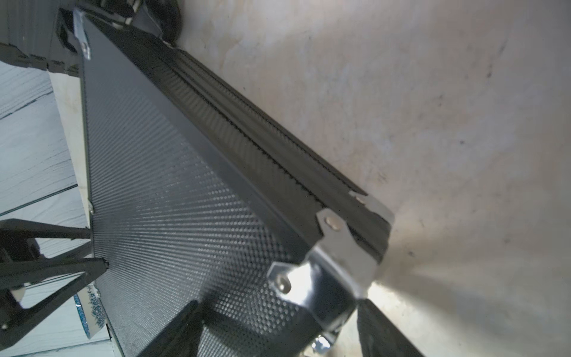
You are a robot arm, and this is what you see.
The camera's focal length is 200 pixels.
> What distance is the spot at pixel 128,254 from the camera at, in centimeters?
15.3 centimeters
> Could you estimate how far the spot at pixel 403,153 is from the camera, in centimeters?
8.7 centimeters
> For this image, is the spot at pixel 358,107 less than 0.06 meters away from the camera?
no
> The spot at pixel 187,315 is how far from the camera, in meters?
0.081 meters
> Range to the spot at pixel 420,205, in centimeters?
8.6 centimeters
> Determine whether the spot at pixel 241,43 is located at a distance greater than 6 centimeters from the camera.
yes
